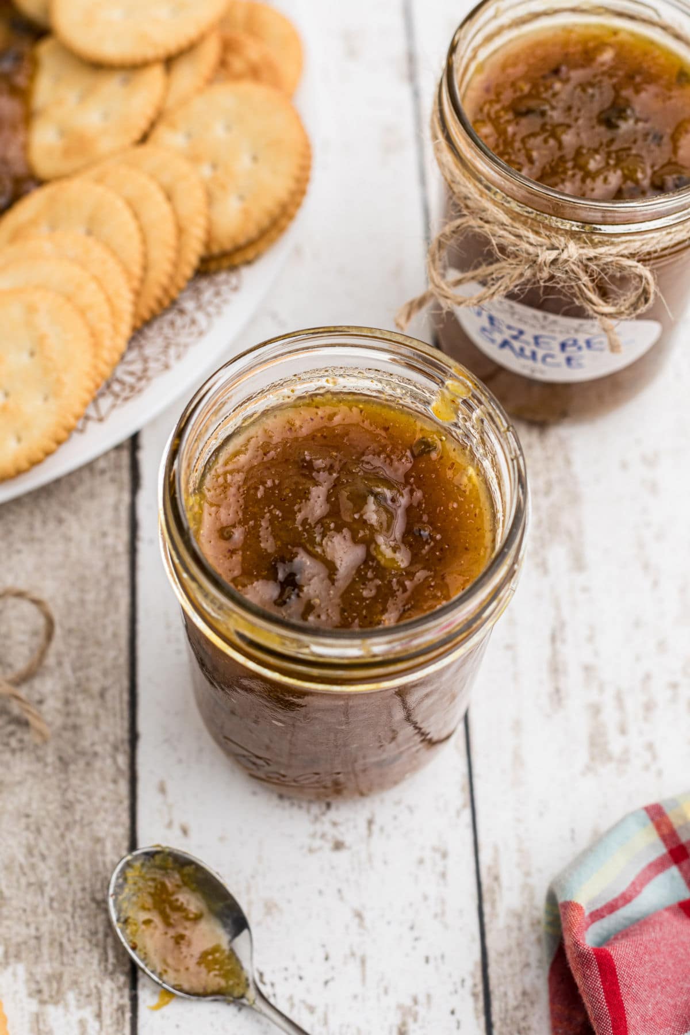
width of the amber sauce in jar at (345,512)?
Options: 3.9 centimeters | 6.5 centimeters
6.5 centimeters
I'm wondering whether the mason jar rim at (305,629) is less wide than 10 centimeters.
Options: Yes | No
Yes
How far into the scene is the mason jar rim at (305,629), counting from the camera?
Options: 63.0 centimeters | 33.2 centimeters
33.2 centimeters
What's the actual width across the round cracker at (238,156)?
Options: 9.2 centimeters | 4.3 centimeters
4.3 centimeters
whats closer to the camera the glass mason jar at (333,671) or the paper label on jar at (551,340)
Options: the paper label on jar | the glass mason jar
the glass mason jar
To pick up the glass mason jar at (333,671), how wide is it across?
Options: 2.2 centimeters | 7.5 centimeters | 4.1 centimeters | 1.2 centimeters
7.5 centimeters
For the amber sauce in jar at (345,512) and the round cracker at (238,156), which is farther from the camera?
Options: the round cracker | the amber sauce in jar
the round cracker
